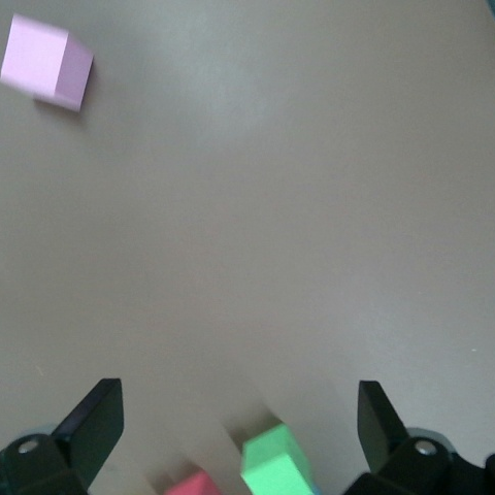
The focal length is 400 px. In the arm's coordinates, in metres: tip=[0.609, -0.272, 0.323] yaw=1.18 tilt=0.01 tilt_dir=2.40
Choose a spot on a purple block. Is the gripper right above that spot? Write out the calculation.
Purple block: at (47, 64)
Going straight down, the gripper lands at: (256, 282)
Offset right in the picture ≈ -0.212 m
Offset up in the picture ≈ 0.241 m
Picture right, in the arm's axes = (cos(yaw), sin(yaw)) = (cos(1.18), sin(1.18)) = (0.381, 0.925)
Picture up, in the arm's axes = (-sin(yaw), cos(yaw)) = (-0.925, 0.381)
Move = offset right × picture right + offset up × picture up = -0.212 × (0.381, 0.925) + 0.241 × (-0.925, 0.381) = (-0.304, -0.104) m
Goal = tip + move = (0.609, -0.272) + (-0.304, -0.104) = (0.305, -0.376) m
Distance to move = √((-0.304)² + (-0.104)²) = 0.321 m
Lined up (within 0.02 m)? 0.321 ≥ 0.02, so no
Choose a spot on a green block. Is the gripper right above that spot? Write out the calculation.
Green block: at (276, 466)
Going straight down, the gripper lands at: (256, 282)
Offset right in the picture ≈ 0.020 m
Offset up in the picture ≈ -0.199 m
Picture right, in the arm's axes = (cos(yaw), sin(yaw)) = (cos(1.18), sin(1.18)) = (0.381, 0.925)
Picture up, in the arm's axes = (-sin(yaw), cos(yaw)) = (-0.925, 0.381)
Move = offset right × picture right + offset up × picture up = 0.020 × (0.381, 0.925) + (-0.199) × (-0.925, 0.381) = (0.192, -0.057) m
Goal = tip + move = (0.609, -0.272) + (0.192, -0.057) = (0.801, -0.329) m
Distance to move = √(0.192² + (-0.057)²) = 0.200 m
Lined up (within 0.02 m)? 0.200 ≥ 0.02, so no
